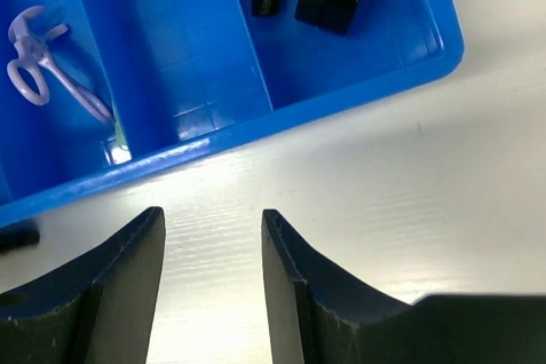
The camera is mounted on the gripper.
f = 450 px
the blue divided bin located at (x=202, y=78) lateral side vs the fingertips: Left
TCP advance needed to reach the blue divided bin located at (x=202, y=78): 0.152 metres
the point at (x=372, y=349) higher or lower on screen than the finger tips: Lower
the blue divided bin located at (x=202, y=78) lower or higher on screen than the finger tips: Higher
